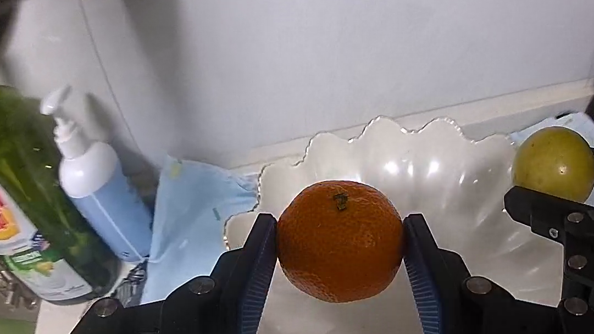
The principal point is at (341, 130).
What are the coordinates, in centimeters, of the green dish soap bottle in a camera-centered frame with axes x right, y up, z forward?
[-23.9, -9.7, 20.4]
